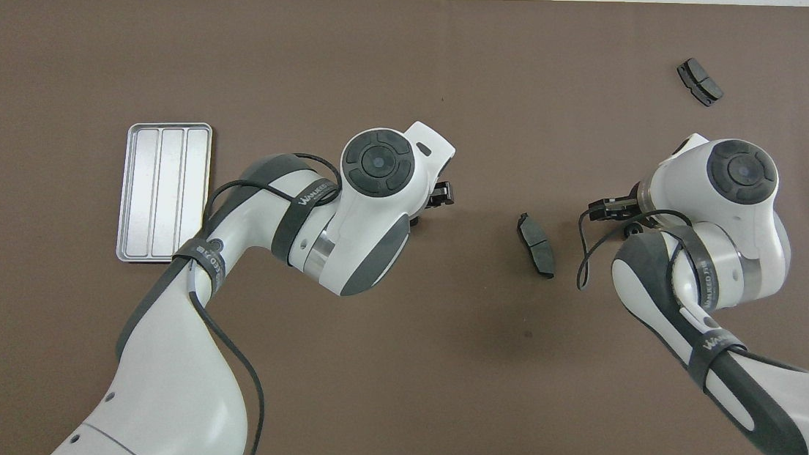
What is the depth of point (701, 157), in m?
0.529
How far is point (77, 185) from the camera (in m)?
0.876
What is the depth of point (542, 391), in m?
0.843
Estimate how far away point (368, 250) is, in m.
0.507
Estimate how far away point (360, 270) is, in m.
0.507
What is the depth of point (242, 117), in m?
0.891
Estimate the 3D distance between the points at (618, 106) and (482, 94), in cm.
24.5
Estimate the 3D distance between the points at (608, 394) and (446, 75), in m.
0.617
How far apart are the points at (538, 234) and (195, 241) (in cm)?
56.0
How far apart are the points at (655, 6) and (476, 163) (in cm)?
44.8
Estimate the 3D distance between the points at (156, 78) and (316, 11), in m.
0.311
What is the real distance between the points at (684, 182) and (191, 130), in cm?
79.2
